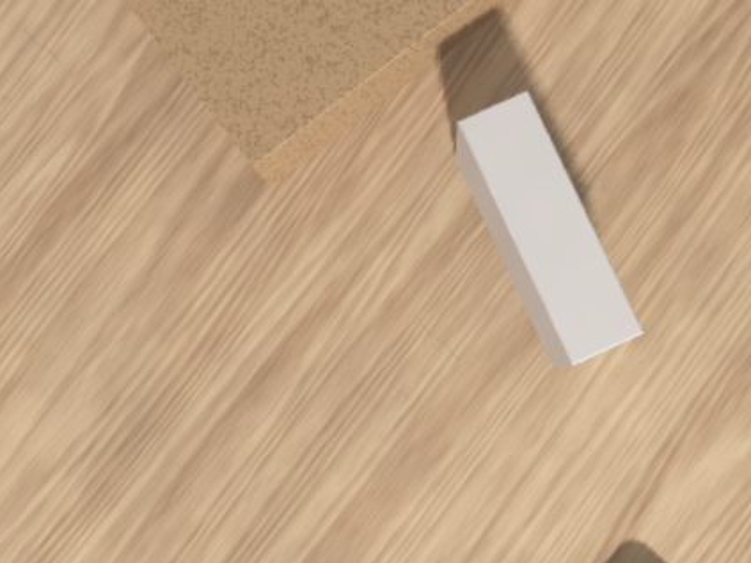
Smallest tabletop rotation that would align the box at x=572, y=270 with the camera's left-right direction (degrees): 66
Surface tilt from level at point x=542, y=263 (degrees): 0
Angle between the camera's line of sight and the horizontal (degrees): 81
